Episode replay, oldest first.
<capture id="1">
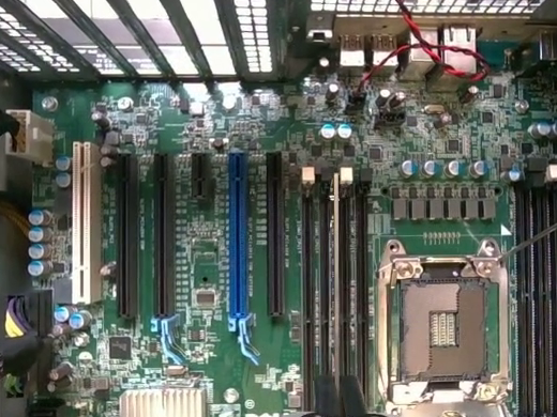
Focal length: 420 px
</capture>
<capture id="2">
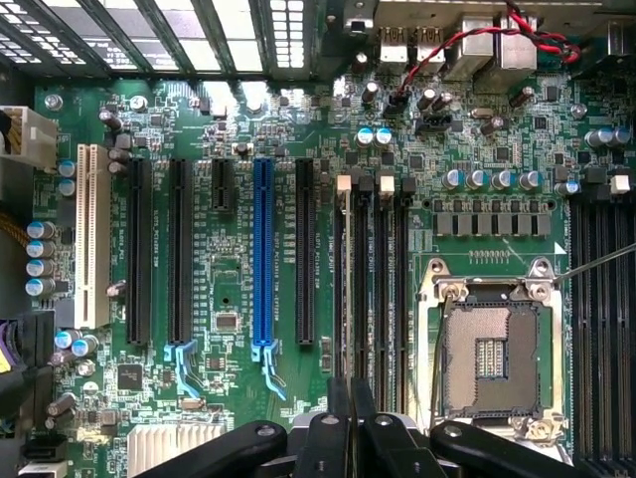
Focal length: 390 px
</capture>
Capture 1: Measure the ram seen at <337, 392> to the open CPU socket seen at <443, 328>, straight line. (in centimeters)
12.9 cm
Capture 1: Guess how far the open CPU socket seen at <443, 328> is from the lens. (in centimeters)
23.2 cm
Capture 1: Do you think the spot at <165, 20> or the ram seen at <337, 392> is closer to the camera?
the ram seen at <337, 392>
